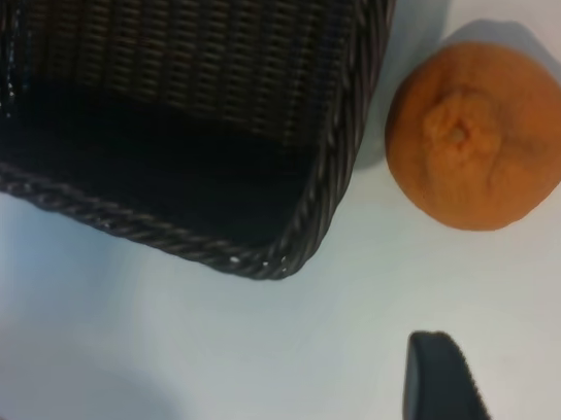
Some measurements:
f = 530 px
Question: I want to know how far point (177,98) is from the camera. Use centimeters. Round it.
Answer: It's about 38 centimeters away.

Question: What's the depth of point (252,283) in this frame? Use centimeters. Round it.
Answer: I'd say 38 centimeters.

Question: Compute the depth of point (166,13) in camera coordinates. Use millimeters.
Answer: It's 376 millimeters away.

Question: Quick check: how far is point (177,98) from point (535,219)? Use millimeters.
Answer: About 247 millimeters.

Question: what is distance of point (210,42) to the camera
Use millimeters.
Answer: Looks like 365 millimeters.

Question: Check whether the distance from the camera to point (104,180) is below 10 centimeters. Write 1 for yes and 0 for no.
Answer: 0

